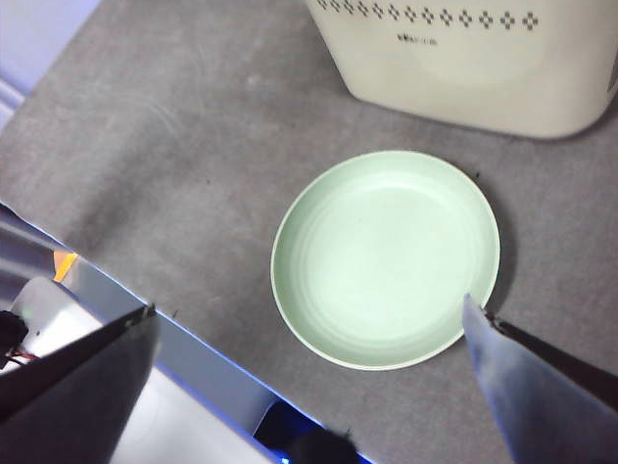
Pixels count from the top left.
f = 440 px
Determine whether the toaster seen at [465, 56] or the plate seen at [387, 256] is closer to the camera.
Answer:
the toaster
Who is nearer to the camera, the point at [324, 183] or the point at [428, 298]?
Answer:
the point at [428, 298]
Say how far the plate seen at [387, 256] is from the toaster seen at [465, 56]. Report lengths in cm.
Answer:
17.3 cm
